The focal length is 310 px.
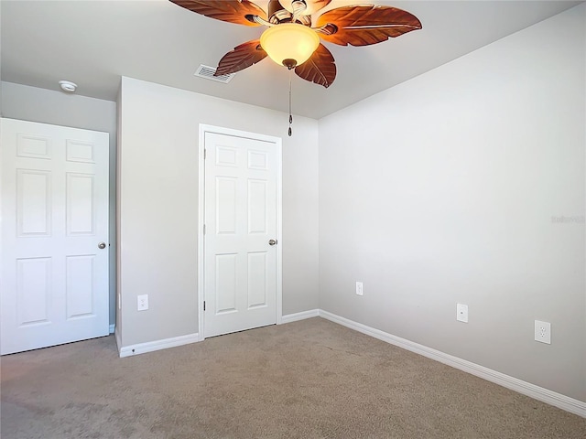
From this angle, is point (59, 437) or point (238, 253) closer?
point (59, 437)

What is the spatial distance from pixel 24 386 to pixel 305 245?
267 cm

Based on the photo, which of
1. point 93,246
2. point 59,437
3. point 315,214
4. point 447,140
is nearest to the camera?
point 59,437

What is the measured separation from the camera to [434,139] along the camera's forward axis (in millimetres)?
2555

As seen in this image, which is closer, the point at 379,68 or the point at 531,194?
the point at 531,194

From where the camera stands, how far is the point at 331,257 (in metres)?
3.60

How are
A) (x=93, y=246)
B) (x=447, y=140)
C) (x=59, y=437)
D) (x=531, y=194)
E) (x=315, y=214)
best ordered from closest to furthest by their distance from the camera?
(x=59, y=437), (x=531, y=194), (x=447, y=140), (x=93, y=246), (x=315, y=214)

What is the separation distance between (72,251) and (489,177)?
3612 millimetres

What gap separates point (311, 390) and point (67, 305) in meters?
2.41

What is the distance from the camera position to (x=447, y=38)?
2109 mm

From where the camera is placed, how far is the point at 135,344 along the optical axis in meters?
2.65

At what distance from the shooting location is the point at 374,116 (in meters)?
3.06

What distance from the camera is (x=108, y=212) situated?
3.12 meters

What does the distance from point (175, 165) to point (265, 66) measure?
3.98 feet

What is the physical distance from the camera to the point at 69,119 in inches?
118

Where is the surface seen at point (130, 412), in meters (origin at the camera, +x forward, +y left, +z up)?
(1.83, 0.96, -1.14)

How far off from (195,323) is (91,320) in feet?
3.38

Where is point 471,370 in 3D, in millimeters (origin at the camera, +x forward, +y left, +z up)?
(2279, -1308, -1113)

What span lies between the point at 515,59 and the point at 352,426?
8.27 feet

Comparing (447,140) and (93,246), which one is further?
(93,246)

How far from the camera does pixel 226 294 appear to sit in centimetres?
317

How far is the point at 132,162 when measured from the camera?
2689 mm

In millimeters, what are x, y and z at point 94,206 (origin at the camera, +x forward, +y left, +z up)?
(3055, 1951, 131)
